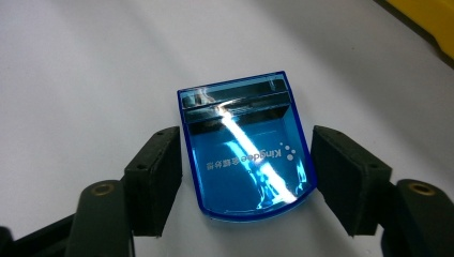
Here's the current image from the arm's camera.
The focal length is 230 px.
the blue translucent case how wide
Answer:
About 4.4 cm across.
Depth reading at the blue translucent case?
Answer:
Maybe 9.2 cm.
